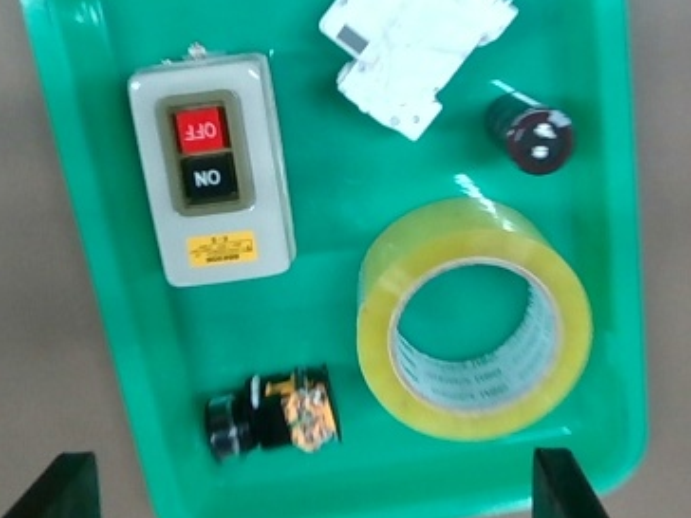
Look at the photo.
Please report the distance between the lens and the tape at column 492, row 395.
The camera is separated from the tape at column 492, row 395 by 14.5 inches.
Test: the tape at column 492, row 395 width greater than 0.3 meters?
No
